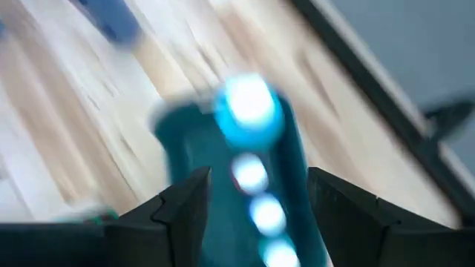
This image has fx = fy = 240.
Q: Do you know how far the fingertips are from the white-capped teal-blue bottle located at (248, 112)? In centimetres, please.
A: 5.4
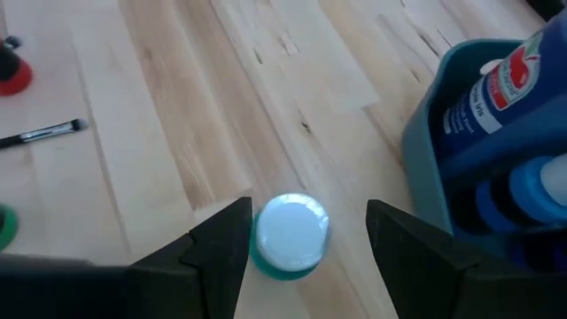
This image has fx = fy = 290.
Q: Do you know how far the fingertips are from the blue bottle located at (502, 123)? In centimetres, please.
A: 12.0
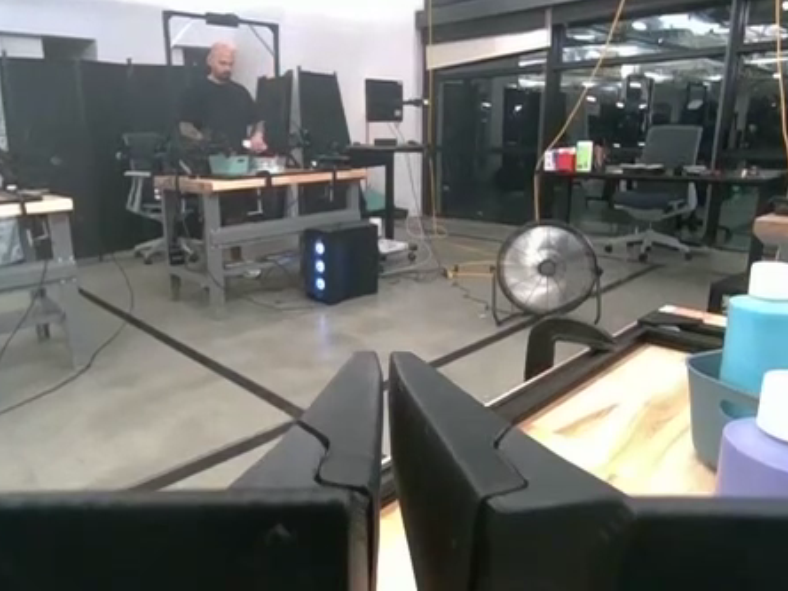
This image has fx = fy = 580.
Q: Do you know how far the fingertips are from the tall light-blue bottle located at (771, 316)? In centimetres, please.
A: 42.6
